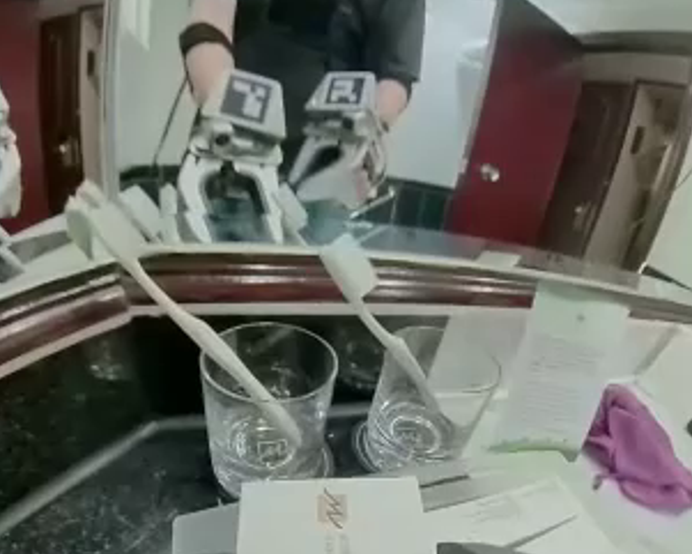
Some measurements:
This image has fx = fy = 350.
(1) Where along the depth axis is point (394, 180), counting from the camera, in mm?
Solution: 2520 millimeters
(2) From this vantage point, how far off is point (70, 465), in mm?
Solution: 165 millimeters
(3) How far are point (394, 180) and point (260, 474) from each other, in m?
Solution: 2.510 meters
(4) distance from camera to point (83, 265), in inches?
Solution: 6.5 inches
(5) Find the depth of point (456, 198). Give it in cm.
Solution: 164.8 centimeters
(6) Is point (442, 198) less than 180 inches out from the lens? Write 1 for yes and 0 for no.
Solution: 1
